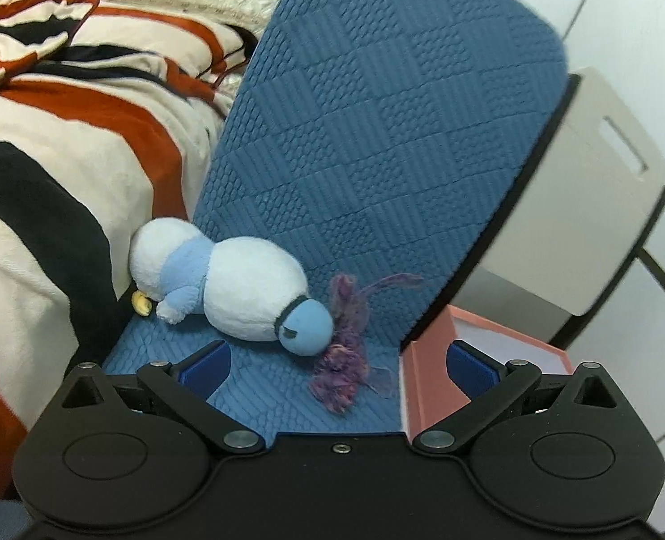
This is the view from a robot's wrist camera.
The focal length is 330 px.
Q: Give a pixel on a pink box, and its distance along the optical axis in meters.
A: [427, 382], 0.454 metres
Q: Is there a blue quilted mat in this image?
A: yes
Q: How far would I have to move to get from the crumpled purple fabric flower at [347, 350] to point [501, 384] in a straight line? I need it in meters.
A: 0.329 metres
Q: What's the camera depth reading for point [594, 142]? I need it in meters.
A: 0.361 metres
